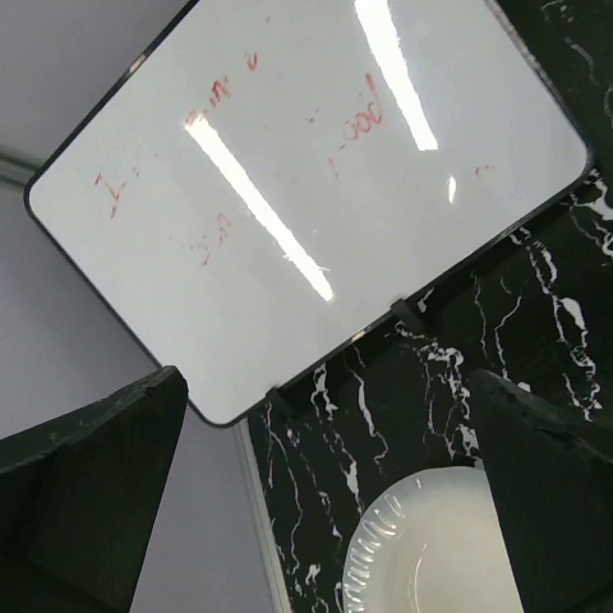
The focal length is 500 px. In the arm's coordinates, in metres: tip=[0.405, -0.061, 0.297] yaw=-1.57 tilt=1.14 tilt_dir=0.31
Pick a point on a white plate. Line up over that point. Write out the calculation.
White plate: pixel (425, 549)
Going straight down, the gripper lands at: (536, 393)
Gap right in the image ≈ -0.088 m
Gap up in the image ≈ -0.123 m
Image right, in the arm's axes = (cos(yaw), sin(yaw)) = (cos(-1.57), sin(-1.57)) = (0.001, -1.000)
Image up, in the arm's axes = (-sin(yaw), cos(yaw)) = (1.000, 0.001)
Move = gap right * image right + gap up * image up = -0.088 * (0.001, -1.000) + (-0.123) * (1.000, 0.001) = (-0.123, 0.088) m
Goal = tip + move = (0.405, -0.061) + (-0.123, 0.088) = (0.282, 0.027) m
Distance to move = sqrt((-0.123)^2 + 0.088^2) = 0.151 m
Already lined up (within 0.02 m)? 0.151 >= 0.02, so no
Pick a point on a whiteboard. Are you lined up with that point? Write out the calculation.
Whiteboard: pixel (286, 169)
Going straight down, the gripper lands at: (536, 393)
Gap right in the image ≈ -0.161 m
Gap up in the image ≈ 0.181 m
Image right, in the arm's axes = (cos(yaw), sin(yaw)) = (cos(-1.57), sin(-1.57)) = (0.001, -1.000)
Image up, in the arm's axes = (-sin(yaw), cos(yaw)) = (1.000, 0.001)
Move = gap right * image right + gap up * image up = -0.161 * (0.001, -1.000) + 0.181 * (1.000, 0.001) = (0.181, 0.161) m
Goal = tip + move = (0.405, -0.061) + (0.181, 0.161) = (0.586, 0.100) m
Distance to move = sqrt(0.181^2 + 0.161^2) = 0.242 m
Lined up (within 0.02 m)? 0.242 >= 0.02, so no
